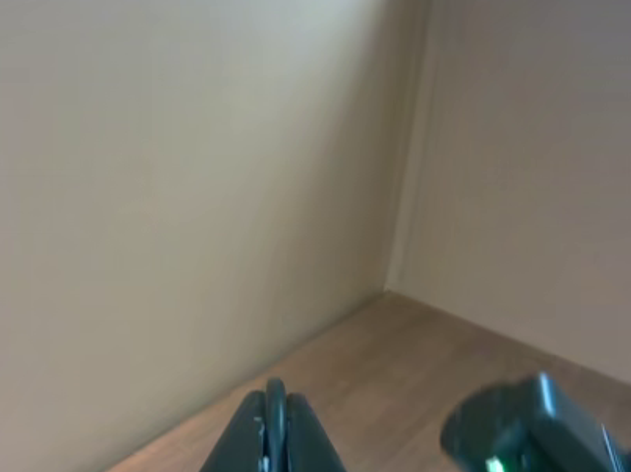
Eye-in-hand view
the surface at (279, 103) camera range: 67.9 cm
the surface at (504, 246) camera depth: 94.9 cm
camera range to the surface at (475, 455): 27.1 cm
